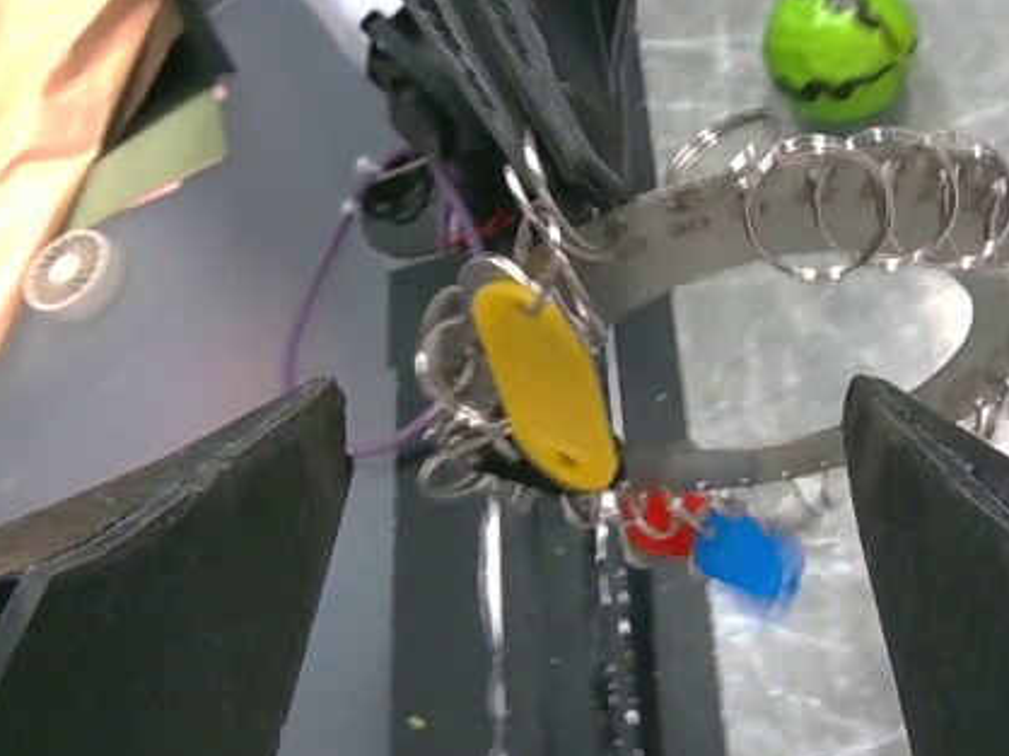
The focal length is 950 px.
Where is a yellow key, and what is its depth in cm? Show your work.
Location: (546, 380)
Edges: (499, 389), (592, 357)
Size in pixels = √((592 - 499)² + (389 - 357)²) = 98 px
True size ≈ 1.7 cm
Depth = focal length × true size / size in pixels = 950 × 1.7 / 98 = 16.5 cm
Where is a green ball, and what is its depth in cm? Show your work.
Location: (841, 37)
Edges: (763, 48), (916, 48)
Size in pixels = 916 - 763 = 153 px
True size ≈ 7.8 cm
Depth = focal length × true size / size in pixels = 950 × 7.8 / 153 = 48.4 cm
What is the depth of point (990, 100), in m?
0.524
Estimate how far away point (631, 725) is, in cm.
41.2
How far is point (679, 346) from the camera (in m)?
0.499
